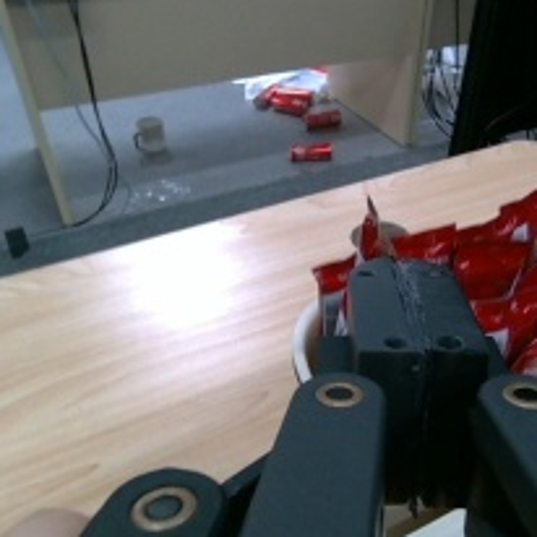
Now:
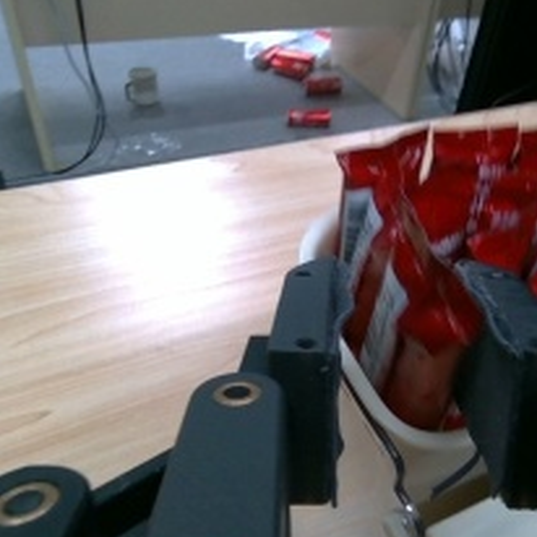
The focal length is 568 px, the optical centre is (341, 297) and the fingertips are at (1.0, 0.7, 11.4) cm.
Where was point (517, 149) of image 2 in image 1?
[455, 243]
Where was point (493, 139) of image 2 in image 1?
[436, 237]
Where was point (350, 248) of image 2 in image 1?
[331, 332]
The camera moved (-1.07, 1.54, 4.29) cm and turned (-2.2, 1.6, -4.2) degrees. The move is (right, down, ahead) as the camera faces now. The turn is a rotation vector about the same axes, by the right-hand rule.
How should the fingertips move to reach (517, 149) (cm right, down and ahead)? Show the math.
In image 1: (455, 243)
Lens distortion: small
With the camera's turn undone = (455, 243) rotated by (2.2, -1.6, 4.2) degrees = (443, 229)
Parallax in y = 229 - 149 = 80 px
Pixels from centre = 229 - 297 = -68 px
Depth = (focal length × move down - pixels from centre × move ahead) / parallax = (568 × 1.54 - (-68) × 4.29) / 80 = (874.72 - (-291.72)) / 80 = 1166.44 / 80 = 14.6 cm
Right of the camera = (x - centre x) × depth / focal length = (517 - 341) × 14.6 / 568 = 4.5 cm
Down from the camera = (y - centre y) × depth / focal length = (149 - 297) × 14.6 / 568 = -3.8 cm
From the fingertips = (right, down, depth) - fingertips = (4.5, -3.8, 14.6) - (1.0, 0.7, 11.4) = (3.5, -4.5, 3.2) cm
Between the fingers? no
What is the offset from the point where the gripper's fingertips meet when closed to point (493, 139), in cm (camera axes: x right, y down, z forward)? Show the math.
In image 1: (436, 237)
Lens distortion: small
With the camera's turn undone = (436, 237) rotated by (2.2, -1.6, 4.2) degrees = (425, 222)
Parallax in y = 222 - 139 = 83 px
Pixels from centre = 222 - 297 = -75 px
Depth = (focal length × move down - pixels from centre × move ahead) / parallax = (568 × 1.54 - (-75) × 4.29) / 83 = (874.72 - (-321.75)) / 83 = 1196.47 / 83 = 14.4 cm
Right of the camera = (x - centre x) × depth / focal length = (493 - 341) × 14.4 / 568 = 3.9 cm
Down from the camera = (y - centre y) × depth / focal length = (139 - 297) × 14.4 / 568 = -4.0 cm
From the fingertips = (right, down, depth) - fingertips = (3.9, -4.0, 14.4) - (1.0, 0.7, 11.4) = (2.9, -4.7, 3.0) cm
Between the fingers? no
